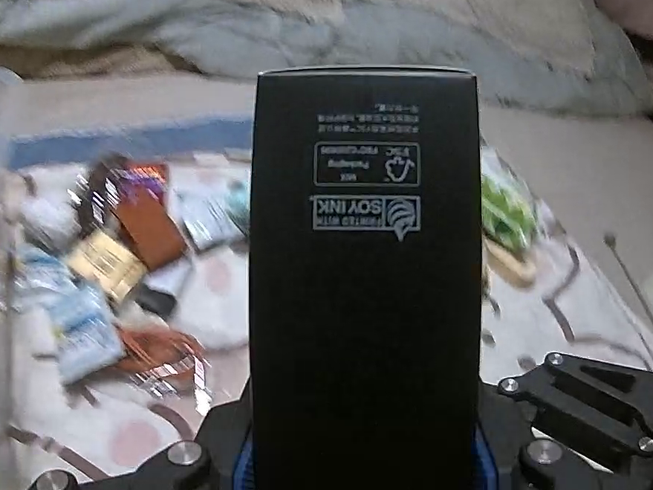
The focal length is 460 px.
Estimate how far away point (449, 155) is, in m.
0.083
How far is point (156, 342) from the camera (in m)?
0.361
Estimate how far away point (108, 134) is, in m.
0.549
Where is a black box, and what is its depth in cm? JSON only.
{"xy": [365, 262], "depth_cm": 8.3}
